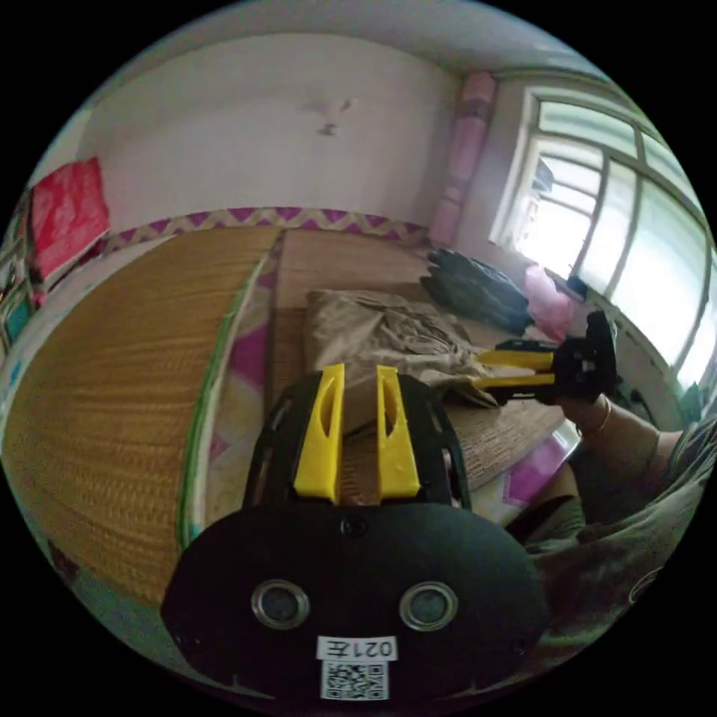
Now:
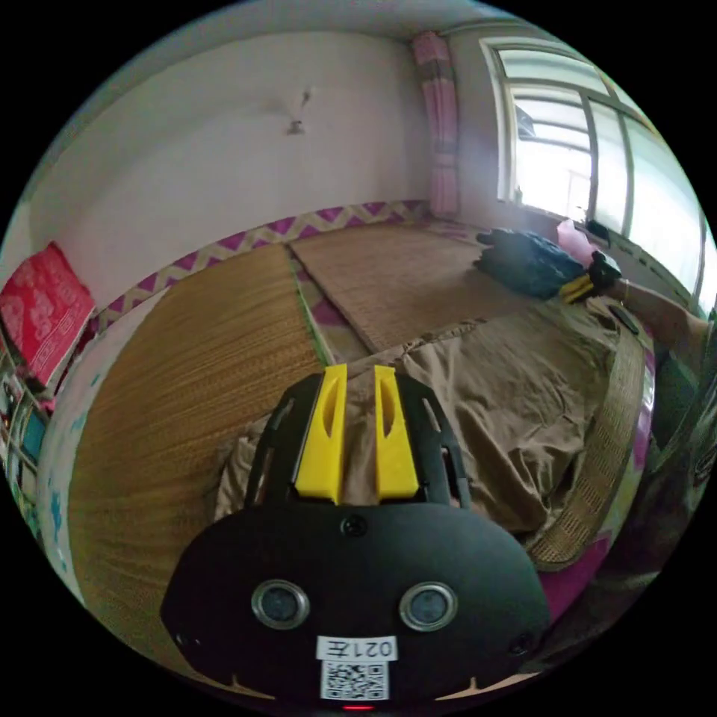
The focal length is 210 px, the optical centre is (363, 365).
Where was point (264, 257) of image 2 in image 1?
[259, 233]
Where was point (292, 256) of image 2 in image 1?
[279, 239]
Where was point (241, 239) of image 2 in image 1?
[250, 214]
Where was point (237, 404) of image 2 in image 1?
[178, 314]
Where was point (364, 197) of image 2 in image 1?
[369, 209]
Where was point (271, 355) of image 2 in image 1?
[215, 294]
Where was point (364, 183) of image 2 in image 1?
[373, 196]
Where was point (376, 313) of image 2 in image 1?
[303, 288]
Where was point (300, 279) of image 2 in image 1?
[269, 255]
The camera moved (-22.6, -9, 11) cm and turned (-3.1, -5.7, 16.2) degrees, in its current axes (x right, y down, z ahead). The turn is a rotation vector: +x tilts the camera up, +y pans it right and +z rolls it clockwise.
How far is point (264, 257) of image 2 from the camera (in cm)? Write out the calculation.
In image 1: (259, 233)
Lens distortion: too large to triangulate
Depth: about 108.5 cm
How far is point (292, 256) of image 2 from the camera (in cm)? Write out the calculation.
In image 1: (279, 239)
Lens distortion: too large to triangulate
Depth: about 102.5 cm
